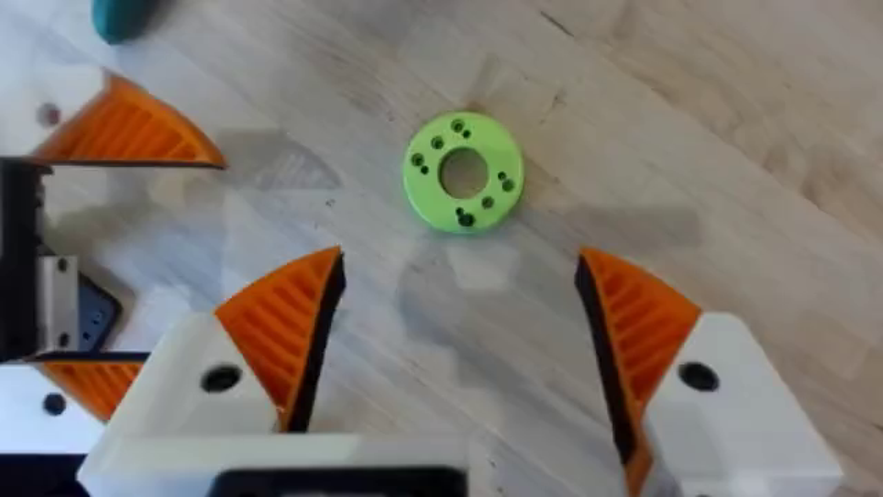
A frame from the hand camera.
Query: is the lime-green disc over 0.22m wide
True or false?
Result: False.
